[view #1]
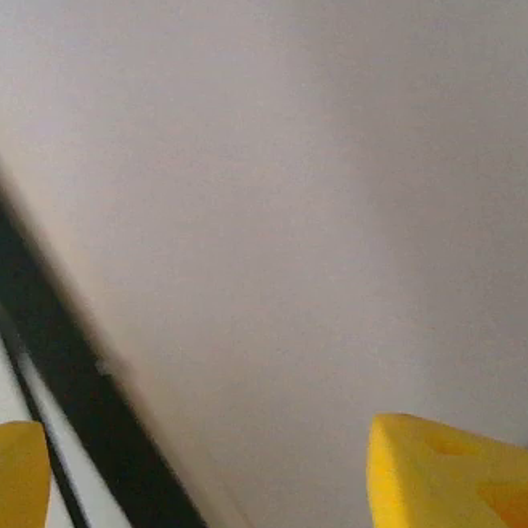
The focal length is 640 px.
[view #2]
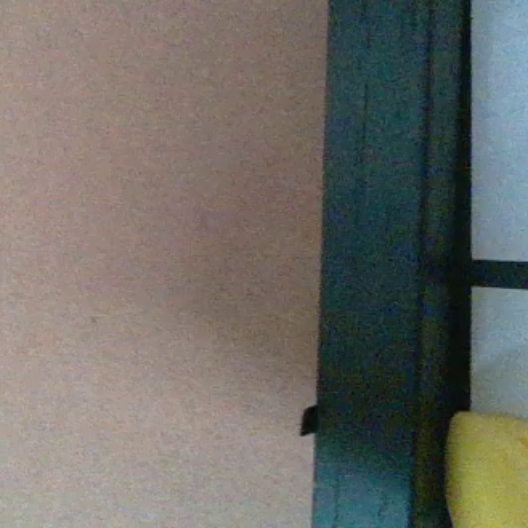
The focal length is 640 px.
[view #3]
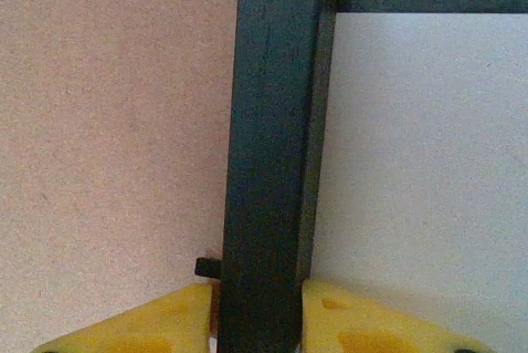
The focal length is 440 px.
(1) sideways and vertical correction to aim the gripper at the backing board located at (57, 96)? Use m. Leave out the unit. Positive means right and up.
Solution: -0.051, 0.033
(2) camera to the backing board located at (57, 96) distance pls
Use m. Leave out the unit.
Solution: 0.114
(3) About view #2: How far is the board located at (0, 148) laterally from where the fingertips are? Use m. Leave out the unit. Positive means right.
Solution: -0.052
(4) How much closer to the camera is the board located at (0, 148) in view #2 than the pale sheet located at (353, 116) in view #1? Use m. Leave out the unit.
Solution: 0.027
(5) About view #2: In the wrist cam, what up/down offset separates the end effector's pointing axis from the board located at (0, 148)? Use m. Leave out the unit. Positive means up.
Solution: 0.016
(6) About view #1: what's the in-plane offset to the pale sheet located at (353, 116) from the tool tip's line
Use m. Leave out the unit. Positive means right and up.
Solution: 0.046, 0.015
